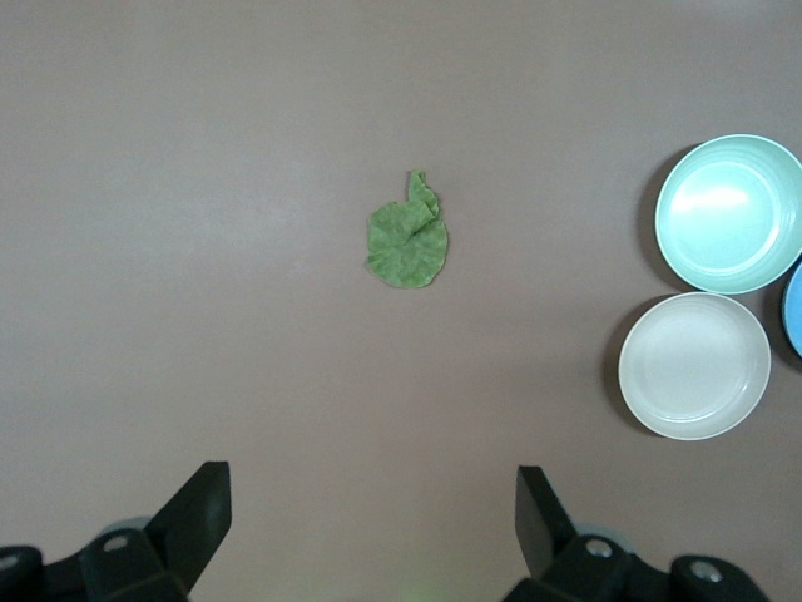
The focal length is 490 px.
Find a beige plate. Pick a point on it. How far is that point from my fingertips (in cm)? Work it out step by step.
Where the fingertips would meet: pixel (374, 490), depth: about 16.4 cm
Beige plate: pixel (696, 364), depth: about 64.1 cm
Forward = object depth - fingertip depth = 64.1 - 16.4 = 47.7 cm
Right of the fingertips: about 39.8 cm
Down from the fingertips: about 1.5 cm
Total distance = sqrt(forward^2 + right^2 + down^2) = sqrt(47.7^2 + 39.8^2 + 1.5^2) = 62.1 cm
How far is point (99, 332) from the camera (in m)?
0.65
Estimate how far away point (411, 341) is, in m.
0.65
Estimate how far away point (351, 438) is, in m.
0.67
